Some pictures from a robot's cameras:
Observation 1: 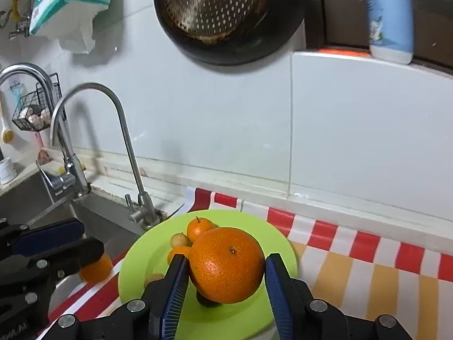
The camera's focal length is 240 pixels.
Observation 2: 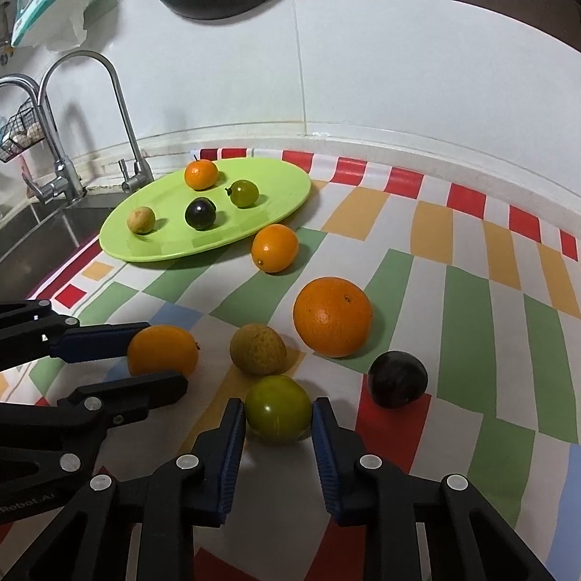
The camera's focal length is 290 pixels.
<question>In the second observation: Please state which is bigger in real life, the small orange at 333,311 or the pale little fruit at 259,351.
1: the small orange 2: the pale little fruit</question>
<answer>1: the small orange</answer>
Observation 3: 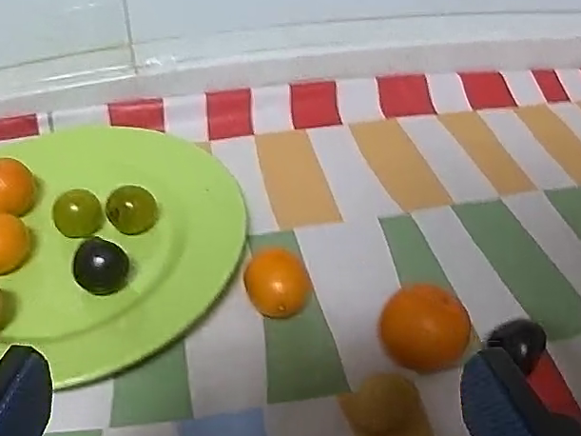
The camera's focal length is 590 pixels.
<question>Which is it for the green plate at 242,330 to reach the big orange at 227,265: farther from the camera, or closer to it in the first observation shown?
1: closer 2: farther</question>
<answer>1: closer</answer>
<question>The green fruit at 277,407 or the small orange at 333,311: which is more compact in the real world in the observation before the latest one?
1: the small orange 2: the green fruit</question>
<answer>2: the green fruit</answer>
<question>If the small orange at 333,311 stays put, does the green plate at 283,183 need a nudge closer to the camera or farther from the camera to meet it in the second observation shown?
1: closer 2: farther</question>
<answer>1: closer</answer>
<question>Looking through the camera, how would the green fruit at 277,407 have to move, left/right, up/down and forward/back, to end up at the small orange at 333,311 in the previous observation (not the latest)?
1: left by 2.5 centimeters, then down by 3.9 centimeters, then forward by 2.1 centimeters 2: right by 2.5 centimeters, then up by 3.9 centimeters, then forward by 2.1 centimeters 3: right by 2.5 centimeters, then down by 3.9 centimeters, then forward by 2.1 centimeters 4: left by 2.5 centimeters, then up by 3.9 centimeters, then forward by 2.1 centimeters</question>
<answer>2: right by 2.5 centimeters, then up by 3.9 centimeters, then forward by 2.1 centimeters</answer>
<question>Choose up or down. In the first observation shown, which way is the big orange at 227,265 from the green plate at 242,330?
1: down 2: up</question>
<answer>2: up</answer>
